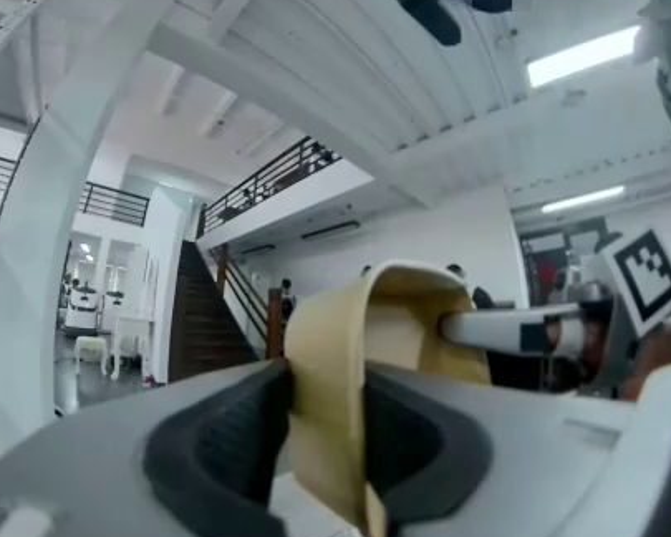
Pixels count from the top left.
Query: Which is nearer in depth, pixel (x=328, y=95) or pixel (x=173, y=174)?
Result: Looks like pixel (x=328, y=95).
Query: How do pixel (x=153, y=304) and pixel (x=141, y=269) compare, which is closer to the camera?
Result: That would be pixel (x=153, y=304).
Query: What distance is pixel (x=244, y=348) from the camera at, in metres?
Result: It's about 3.53 m away.
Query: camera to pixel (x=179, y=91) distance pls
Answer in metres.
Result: 4.47 m, roughly.
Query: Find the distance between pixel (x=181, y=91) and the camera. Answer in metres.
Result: The depth is 4.49 m.
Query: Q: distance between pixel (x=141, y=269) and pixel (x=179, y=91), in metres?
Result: 4.45 m
